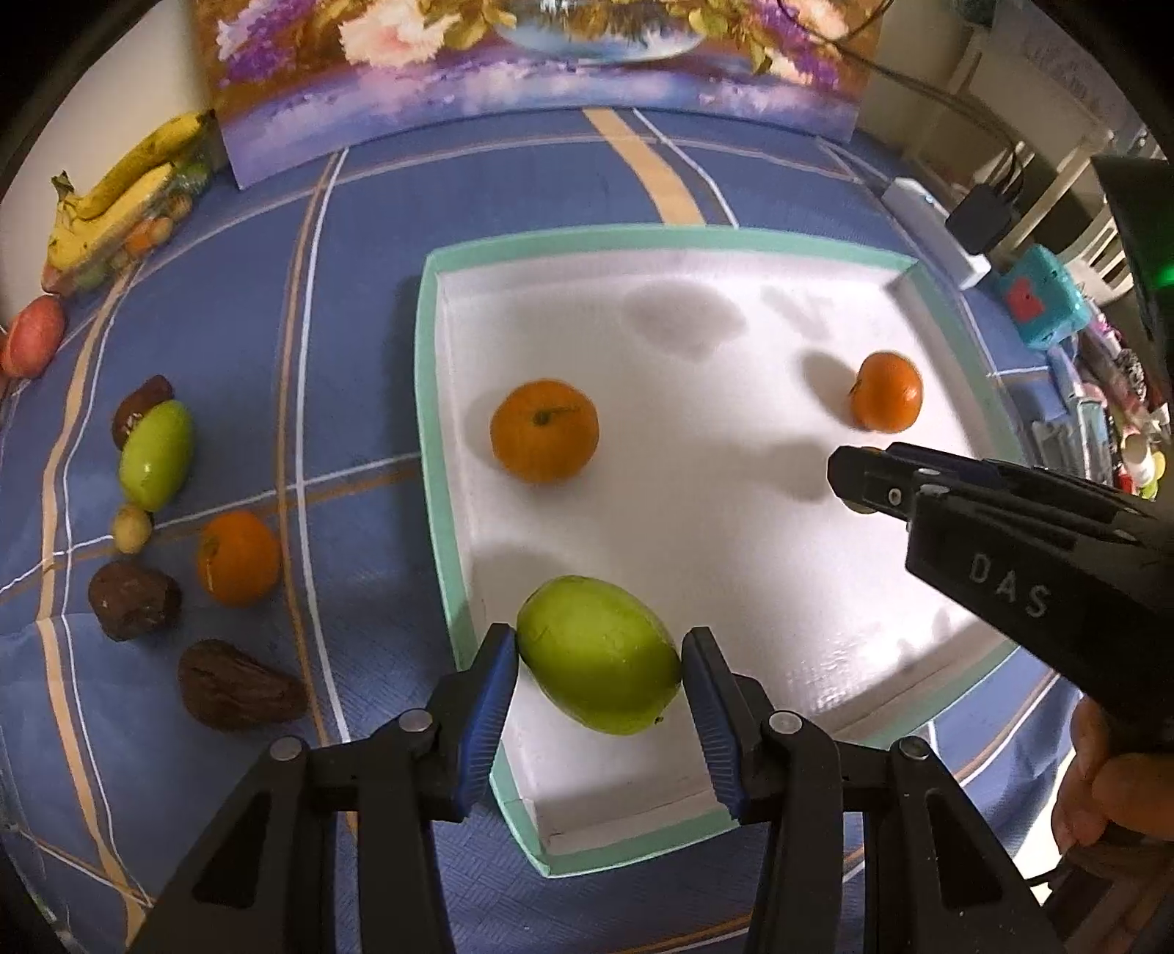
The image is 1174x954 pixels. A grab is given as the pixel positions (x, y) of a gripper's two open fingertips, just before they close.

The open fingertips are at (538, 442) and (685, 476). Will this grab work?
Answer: No

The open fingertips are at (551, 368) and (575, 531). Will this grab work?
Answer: Yes

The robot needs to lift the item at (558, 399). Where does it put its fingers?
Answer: [[492, 391], [588, 516]]

